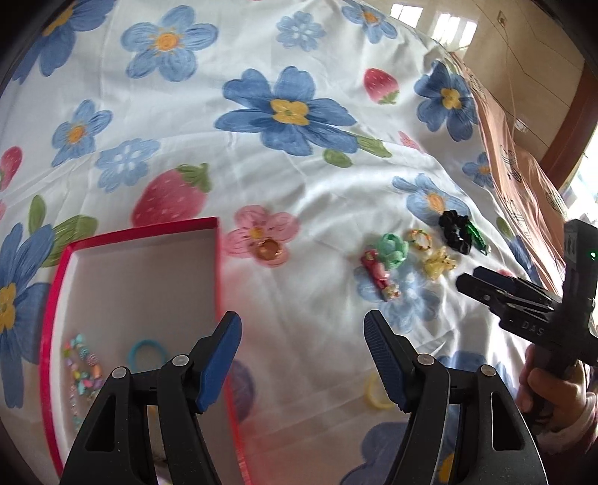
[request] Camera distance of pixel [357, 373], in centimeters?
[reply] 17.4
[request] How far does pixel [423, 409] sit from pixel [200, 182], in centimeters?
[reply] 30.2
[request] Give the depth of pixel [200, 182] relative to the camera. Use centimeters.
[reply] 26.2
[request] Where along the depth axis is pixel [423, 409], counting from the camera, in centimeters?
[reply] 4.9
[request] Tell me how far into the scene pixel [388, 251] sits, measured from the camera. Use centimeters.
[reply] 24.8
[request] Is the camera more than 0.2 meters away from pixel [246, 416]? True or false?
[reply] false
